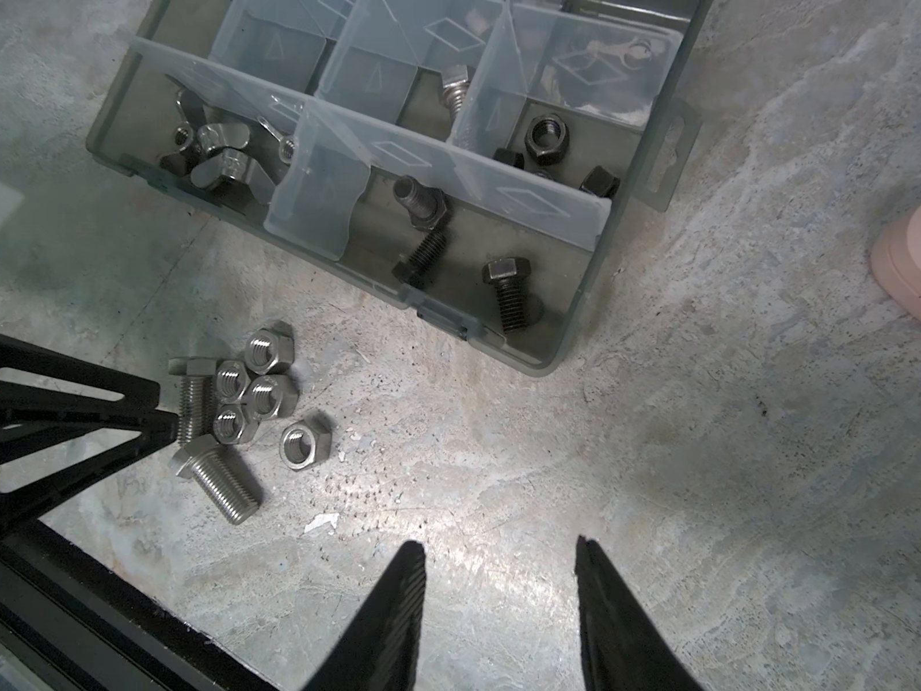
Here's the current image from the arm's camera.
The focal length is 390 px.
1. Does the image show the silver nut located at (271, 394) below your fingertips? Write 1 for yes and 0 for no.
0
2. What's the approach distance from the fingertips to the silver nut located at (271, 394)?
12.8 cm
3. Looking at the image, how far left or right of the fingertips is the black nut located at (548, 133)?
right by 3.1 cm
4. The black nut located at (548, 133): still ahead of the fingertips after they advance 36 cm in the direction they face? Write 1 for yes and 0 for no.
0
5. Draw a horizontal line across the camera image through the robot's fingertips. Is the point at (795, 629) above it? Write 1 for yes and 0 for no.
0
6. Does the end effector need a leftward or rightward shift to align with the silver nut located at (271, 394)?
left
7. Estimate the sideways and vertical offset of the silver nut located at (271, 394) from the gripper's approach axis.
left by 12.7 cm; down by 4.1 cm
